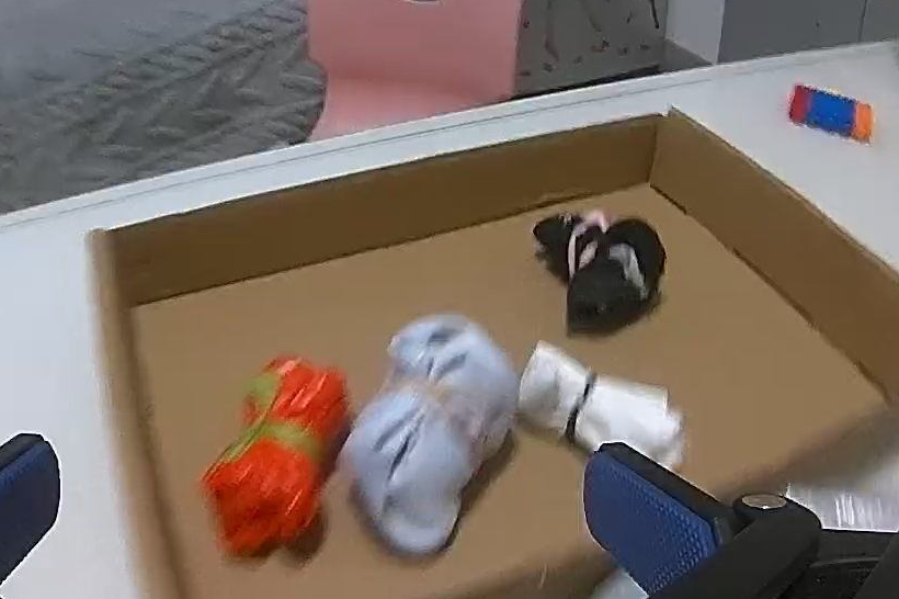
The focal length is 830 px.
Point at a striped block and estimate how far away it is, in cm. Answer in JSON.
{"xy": [829, 113], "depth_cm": 49.9}
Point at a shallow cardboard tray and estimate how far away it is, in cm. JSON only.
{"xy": [801, 217], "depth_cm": 34.8}
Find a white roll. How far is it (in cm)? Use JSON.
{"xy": [599, 404], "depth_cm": 28.7}
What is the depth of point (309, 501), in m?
0.27
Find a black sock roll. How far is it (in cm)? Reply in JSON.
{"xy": [604, 267], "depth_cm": 34.6}
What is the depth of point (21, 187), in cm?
104.9
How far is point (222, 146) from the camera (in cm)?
112.7
